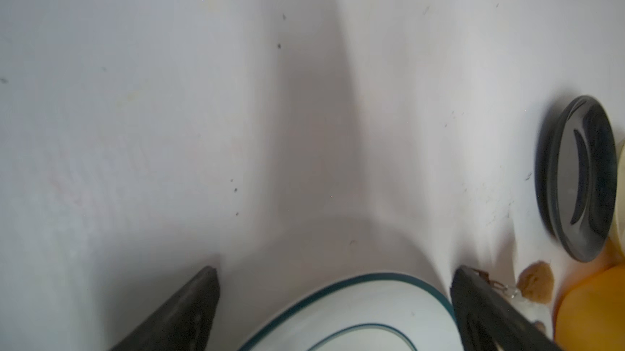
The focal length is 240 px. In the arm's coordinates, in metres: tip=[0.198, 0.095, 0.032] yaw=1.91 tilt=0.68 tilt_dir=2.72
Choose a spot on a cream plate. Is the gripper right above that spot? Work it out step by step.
Cream plate: pixel (377, 316)
Going straight down, the gripper lands at: (307, 255)
Error right in the image ≈ 0.037 m
Error up in the image ≈ -0.036 m
Image right, in the arm's axes = (cos(yaw), sin(yaw)) = (cos(1.91), sin(1.91)) = (-0.333, 0.943)
Image up, in the arm's axes = (-sin(yaw), cos(yaw)) = (-0.943, -0.333)
Move = error right · image right + error up · image up = 0.037 · (-0.333, 0.943) + (-0.036) · (-0.943, -0.333) = (0.022, 0.047) m
Target = tip + move = (0.198, 0.095) + (0.022, 0.047) = (0.220, 0.142) m
Distance to move = √(0.022² + 0.047²) = 0.052 m
Lined up (within 0.02 m)? 0.052 ≥ 0.02, so no
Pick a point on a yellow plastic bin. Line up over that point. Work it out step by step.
Yellow plastic bin: pixel (620, 313)
Going straight down, the gripper lands at: (307, 255)
Error right in the image ≈ 0.262 m
Error up in the image ≈ -0.084 m
Image right, in the arm's axes = (cos(yaw), sin(yaw)) = (cos(1.91), sin(1.91)) = (-0.333, 0.943)
Image up, in the arm's axes = (-sin(yaw), cos(yaw)) = (-0.943, -0.333)
Move = error right · image right + error up · image up = 0.262 · (-0.333, 0.943) + (-0.084) · (-0.943, -0.333) = (-0.008, 0.275) m
Target = tip + move = (0.198, 0.095) + (-0.008, 0.275) = (0.190, 0.370) m
Distance to move = √((-0.008)² + 0.275²) = 0.275 m
Lined up to begin with (within 0.02 m)? 0.275 ≥ 0.02, so no
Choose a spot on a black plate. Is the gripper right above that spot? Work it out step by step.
Black plate: pixel (579, 163)
Going straight down, the gripper lands at: (307, 255)
Error right in the image ≈ 0.312 m
Error up in the image ≈ 0.028 m
Image right, in the arm's axes = (cos(yaw), sin(yaw)) = (cos(1.91), sin(1.91)) = (-0.333, 0.943)
Image up, in the arm's axes = (-sin(yaw), cos(yaw)) = (-0.943, -0.333)
Move = error right · image right + error up · image up = 0.312 · (-0.333, 0.943) + 0.028 · (-0.943, -0.333) = (-0.130, 0.285) m
Target = tip + move = (0.198, 0.095) + (-0.130, 0.285) = (0.068, 0.380) m
Distance to move = √((-0.130)² + 0.285²) = 0.313 m
Lined up (within 0.02 m)? 0.313 ≥ 0.02, so no
